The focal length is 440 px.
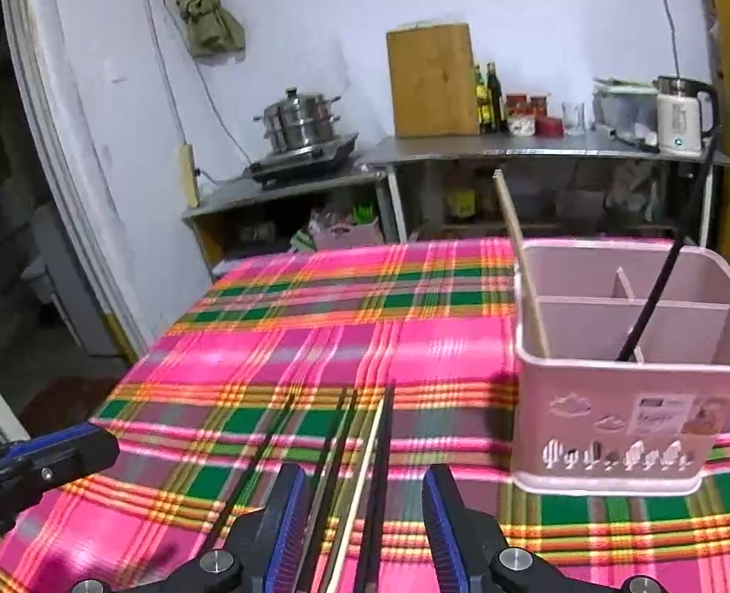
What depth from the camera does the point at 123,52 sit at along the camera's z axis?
1.148 meters

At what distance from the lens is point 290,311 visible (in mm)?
565

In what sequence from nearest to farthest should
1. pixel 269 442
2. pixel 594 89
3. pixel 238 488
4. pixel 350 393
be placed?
pixel 238 488, pixel 269 442, pixel 350 393, pixel 594 89

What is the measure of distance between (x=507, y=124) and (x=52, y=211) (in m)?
1.867

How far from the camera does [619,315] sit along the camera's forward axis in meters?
0.236

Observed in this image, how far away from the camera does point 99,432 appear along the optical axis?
167mm

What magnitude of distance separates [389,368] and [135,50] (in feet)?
4.848

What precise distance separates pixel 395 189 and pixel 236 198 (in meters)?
0.534

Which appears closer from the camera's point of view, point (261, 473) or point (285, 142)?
point (261, 473)

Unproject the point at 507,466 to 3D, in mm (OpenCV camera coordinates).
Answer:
(104, 120, 287)

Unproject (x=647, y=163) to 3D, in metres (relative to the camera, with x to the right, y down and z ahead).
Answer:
(1.012, -0.528, 1.305)

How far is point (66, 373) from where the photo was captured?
2.000 meters

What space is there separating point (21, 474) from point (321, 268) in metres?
0.570

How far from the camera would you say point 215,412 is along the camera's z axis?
40.8 cm

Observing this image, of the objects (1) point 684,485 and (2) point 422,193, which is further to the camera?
(2) point 422,193

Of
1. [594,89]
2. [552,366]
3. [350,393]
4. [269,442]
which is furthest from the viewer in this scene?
[594,89]

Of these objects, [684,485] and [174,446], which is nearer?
[684,485]

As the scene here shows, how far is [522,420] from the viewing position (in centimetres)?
25.3

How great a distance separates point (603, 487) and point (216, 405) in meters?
0.363

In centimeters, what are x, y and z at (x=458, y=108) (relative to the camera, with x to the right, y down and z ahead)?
(33.5, -70.0, 147.9)

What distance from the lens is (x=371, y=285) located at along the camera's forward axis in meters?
0.583

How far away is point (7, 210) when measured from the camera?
2.450 metres

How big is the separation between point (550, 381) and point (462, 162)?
143.5 cm
